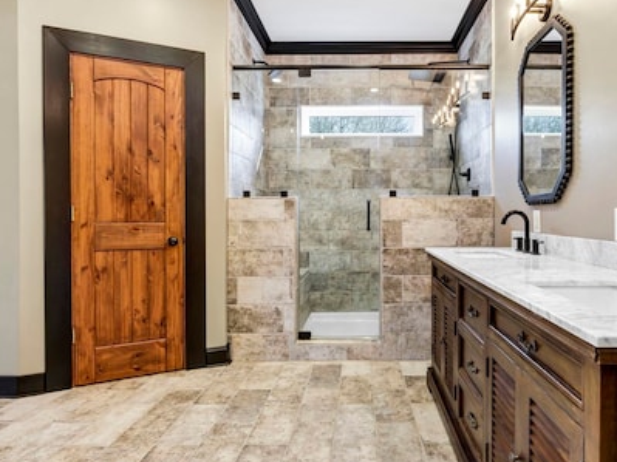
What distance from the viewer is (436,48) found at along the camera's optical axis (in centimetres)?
468

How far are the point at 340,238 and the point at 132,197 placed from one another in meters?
1.93

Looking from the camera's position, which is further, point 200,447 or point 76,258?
point 76,258

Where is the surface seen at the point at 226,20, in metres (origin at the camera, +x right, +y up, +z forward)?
(-0.59, 1.57, 3.60)

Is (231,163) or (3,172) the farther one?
(231,163)

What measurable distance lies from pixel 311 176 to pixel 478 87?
1958 mm

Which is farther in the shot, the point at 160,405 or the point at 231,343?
the point at 231,343

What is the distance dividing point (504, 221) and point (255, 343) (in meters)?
2.03

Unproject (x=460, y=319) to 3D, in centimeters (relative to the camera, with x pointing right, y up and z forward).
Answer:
(69, -40, 207)

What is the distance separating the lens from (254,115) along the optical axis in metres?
4.46

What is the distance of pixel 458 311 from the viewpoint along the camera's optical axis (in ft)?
6.86

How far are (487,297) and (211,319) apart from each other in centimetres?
244

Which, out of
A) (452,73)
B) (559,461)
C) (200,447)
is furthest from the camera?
(452,73)

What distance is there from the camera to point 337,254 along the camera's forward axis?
4.50 meters

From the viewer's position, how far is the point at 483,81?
3535 mm

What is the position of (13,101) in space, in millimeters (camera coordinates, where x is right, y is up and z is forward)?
(-1768, 795, 3122)

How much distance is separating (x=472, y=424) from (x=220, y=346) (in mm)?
2198

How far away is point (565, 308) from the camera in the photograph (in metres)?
1.02

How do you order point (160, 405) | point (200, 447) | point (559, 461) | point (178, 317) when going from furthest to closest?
point (178, 317) → point (160, 405) → point (200, 447) → point (559, 461)

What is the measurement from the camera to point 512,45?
2.91m

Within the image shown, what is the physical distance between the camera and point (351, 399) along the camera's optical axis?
284 cm

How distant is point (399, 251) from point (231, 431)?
1732 mm

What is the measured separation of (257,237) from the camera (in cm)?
363
